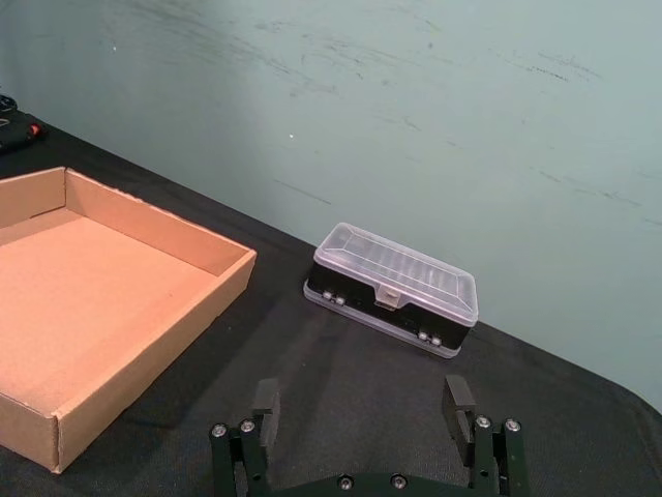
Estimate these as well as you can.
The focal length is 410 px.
Input: Could you estimate how far the spot at pixel (288, 195) is from the camera? In centimetres, please. A rough figure will do. Format: JSON
Output: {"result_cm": 78}
Input: what depth is the spot at pixel (291, 130) at
In centimetres, please. A rough figure will do. Format: JSON
Output: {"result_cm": 73}
Input: Work out how far the spot at pixel (357, 207) is from the camera's viewpoint. In centimetres, please. A rough figure will do. Format: JSON
Output: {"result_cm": 74}
Input: Quick check: how far is the spot at pixel (233, 397) from the spot at pixel (291, 130)? In centimetres, please. A rough figure will do. Format: JSON
Output: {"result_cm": 56}
Input: camera to the spot at pixel (549, 199) distance pls
In centimetres, please. A rough figure will do. Format: JSON
Output: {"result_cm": 62}
Input: Does the spot at pixel (607, 92) or the spot at pixel (233, 397) sit farther from the camera? Format: JSON
Output: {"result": "spot at pixel (607, 92)"}
